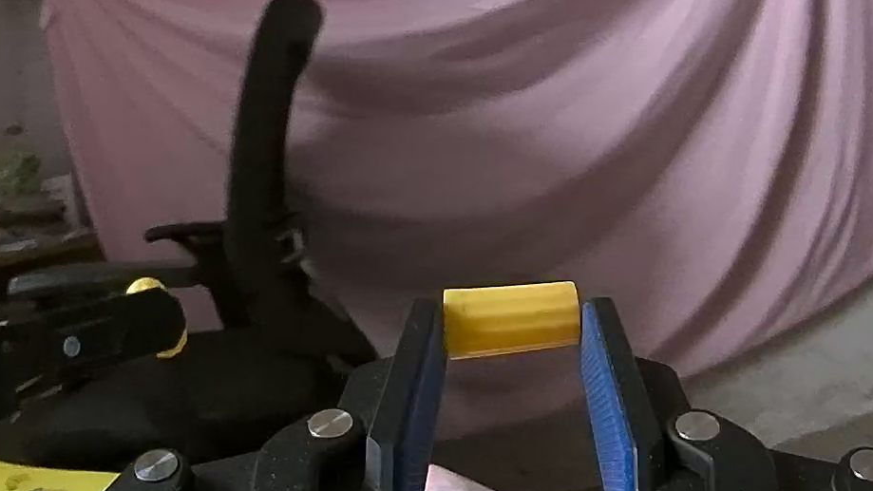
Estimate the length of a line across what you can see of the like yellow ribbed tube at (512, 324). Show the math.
Actual size ≈ 1.5 cm
Edge pixels: (510, 286), (514, 354)
Apparent size = √((514 − 510)² + (354 − 286)²) = 68 px
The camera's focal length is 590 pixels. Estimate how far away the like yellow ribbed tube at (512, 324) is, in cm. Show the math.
Distance = focal length × actual size / apparent size = 590 × 1.5 / 68 = 13.0 cm
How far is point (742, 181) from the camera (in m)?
1.041
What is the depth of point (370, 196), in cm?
104.8
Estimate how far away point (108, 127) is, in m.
1.032
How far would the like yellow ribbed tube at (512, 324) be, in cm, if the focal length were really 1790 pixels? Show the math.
Distance = focal length × actual size / apparent size = 1790 × 1.5 / 68 = 39.5 cm
